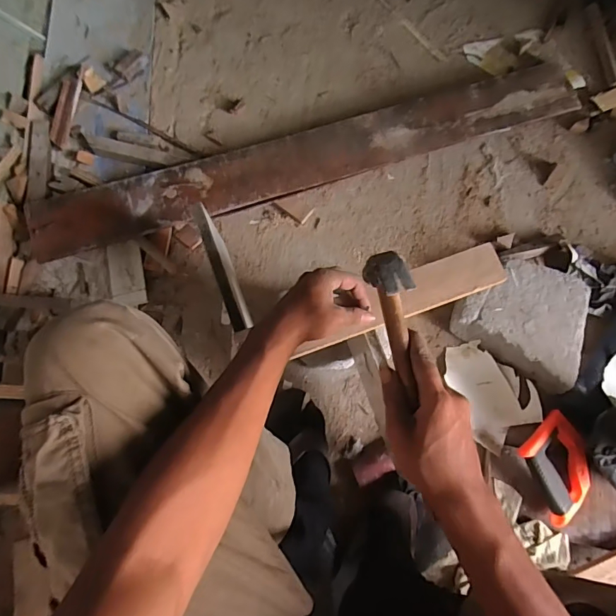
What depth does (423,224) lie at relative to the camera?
2.699ft

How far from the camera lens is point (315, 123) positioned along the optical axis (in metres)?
0.895

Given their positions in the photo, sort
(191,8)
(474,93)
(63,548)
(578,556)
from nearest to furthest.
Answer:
1. (63,548)
2. (578,556)
3. (474,93)
4. (191,8)

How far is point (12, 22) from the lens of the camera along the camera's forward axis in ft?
2.864

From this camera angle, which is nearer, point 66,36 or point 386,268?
point 386,268

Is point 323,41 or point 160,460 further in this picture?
point 323,41

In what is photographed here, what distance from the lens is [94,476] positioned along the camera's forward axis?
1.064ft

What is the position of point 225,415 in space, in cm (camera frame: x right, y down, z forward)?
(-6.8, 8.8, 35.8)

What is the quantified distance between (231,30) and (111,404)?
3.021 ft

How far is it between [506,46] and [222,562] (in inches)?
43.40

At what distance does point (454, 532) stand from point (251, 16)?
106.4cm

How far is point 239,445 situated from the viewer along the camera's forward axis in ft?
1.160

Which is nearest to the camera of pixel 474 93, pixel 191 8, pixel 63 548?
pixel 63 548

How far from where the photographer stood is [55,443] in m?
0.323

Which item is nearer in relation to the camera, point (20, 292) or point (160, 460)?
point (160, 460)

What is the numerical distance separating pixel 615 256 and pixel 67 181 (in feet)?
3.443

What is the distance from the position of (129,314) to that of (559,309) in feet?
2.167

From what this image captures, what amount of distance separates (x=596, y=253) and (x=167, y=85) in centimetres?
91.7

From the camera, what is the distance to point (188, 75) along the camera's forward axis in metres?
0.914

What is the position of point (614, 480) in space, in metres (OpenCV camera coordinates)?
(0.437, 0.246, 0.617)

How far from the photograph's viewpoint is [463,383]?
2.408ft

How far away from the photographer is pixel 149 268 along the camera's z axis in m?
0.774

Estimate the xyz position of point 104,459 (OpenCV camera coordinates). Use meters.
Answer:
(-0.155, 0.116, 0.332)
